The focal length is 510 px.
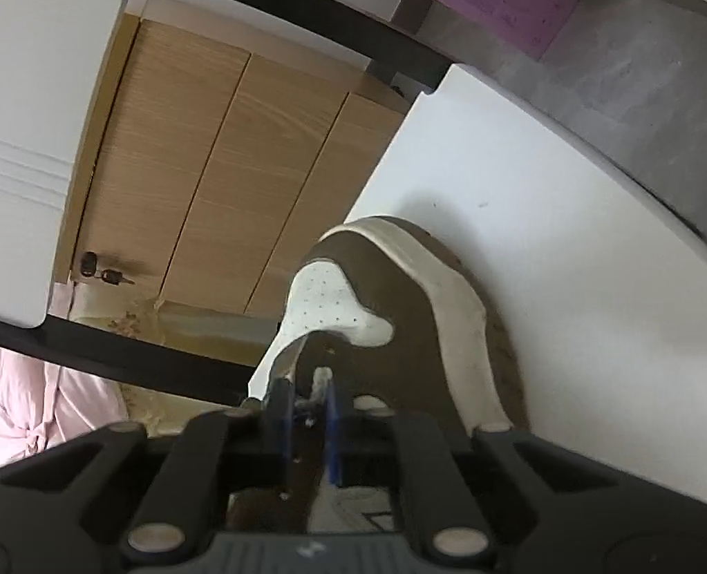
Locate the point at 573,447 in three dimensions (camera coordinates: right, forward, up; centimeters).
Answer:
(7.9, 16.6, -5.7)

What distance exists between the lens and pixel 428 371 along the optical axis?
0.517ft

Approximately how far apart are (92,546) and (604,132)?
741 millimetres

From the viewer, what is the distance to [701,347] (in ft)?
0.434

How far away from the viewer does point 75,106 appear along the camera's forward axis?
25.9 cm

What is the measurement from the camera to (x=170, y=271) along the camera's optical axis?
741mm

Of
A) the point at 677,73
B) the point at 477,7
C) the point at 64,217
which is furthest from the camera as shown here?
the point at 477,7

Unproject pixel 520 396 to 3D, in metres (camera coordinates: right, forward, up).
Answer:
(0.064, 0.188, -0.042)

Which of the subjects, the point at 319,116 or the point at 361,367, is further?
the point at 319,116

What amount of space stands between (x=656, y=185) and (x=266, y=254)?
1.853ft

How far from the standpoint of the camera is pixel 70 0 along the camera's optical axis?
0.217m

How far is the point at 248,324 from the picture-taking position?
0.973m

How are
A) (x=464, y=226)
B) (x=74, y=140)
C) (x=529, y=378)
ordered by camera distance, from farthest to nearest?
(x=74, y=140) > (x=464, y=226) > (x=529, y=378)

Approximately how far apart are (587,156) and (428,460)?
0.153 metres

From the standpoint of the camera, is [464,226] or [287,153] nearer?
[464,226]

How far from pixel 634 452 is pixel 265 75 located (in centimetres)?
60.4

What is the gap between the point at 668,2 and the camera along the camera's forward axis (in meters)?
0.534

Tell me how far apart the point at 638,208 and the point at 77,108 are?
292mm

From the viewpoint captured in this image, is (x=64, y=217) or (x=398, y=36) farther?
(x=64, y=217)

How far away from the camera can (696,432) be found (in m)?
0.127

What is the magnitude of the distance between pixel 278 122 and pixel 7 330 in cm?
43.9

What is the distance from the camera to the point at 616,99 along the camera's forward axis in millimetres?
619

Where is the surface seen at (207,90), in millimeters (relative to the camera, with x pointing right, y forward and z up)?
(-181, 598, 247)
